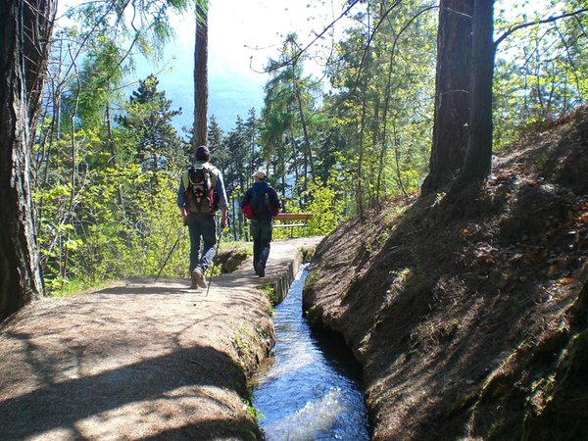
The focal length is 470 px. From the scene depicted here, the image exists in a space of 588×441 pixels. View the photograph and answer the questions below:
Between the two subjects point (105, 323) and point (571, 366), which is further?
point (105, 323)

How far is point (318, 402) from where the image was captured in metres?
4.59

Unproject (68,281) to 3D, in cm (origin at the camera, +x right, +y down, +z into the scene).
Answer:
(-452, 122, 931)

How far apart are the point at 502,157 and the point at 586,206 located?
275 centimetres

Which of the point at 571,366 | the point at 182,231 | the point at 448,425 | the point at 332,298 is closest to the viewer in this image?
the point at 571,366

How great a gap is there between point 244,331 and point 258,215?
346cm

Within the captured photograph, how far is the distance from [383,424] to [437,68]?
6.08 m

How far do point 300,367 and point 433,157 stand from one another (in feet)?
13.6

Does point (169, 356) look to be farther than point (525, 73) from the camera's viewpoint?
No

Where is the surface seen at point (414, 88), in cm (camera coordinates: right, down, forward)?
(358, -393, 1389)

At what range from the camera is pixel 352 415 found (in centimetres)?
426

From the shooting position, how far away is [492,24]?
547cm

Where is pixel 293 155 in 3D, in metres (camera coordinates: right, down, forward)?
(-0.05, -6.16, 44.00)

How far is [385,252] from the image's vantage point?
646cm

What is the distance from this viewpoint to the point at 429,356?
3.90m

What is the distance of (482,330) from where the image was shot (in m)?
3.63

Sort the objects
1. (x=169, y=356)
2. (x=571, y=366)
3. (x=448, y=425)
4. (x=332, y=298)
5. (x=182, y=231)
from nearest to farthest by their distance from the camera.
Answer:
(x=571, y=366)
(x=448, y=425)
(x=169, y=356)
(x=332, y=298)
(x=182, y=231)

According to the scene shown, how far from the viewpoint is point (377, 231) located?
8180mm

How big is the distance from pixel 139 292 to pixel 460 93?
19.3ft

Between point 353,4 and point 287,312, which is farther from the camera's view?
point 287,312

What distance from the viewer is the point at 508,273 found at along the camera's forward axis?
4043 mm

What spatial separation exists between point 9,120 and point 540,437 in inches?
207

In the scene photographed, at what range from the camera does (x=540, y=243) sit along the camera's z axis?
160 inches
